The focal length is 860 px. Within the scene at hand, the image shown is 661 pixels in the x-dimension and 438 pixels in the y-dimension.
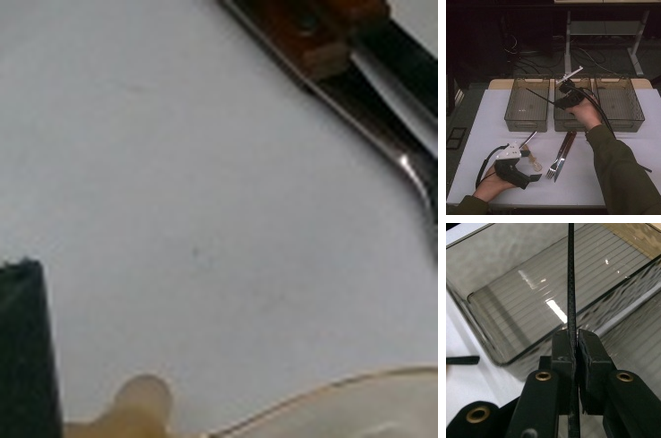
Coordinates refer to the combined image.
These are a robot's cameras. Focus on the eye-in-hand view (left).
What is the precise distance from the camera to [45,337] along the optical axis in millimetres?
88

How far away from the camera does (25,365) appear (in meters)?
0.085

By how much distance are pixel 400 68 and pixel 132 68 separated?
0.195 ft

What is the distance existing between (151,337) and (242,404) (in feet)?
0.067

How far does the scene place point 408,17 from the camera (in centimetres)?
21.1

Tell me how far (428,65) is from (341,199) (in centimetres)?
4.2

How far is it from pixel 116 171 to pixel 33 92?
2.9cm

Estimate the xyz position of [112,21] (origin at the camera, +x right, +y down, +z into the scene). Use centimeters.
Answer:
(-2.3, -4.5, 20.8)

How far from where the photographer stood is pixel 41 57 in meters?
0.200

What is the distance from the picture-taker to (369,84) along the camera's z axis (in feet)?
0.616

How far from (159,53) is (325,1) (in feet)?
0.130

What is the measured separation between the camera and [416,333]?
153mm

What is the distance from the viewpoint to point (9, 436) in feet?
0.273

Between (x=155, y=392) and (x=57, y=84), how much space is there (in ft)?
0.266

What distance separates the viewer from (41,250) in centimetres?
16.7

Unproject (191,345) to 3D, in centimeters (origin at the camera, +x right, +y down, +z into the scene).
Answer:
(-0.4, 2.2, 15.3)

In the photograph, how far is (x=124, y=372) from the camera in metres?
0.150

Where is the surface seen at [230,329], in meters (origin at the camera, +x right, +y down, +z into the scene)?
(0.003, 0.020, 0.155)
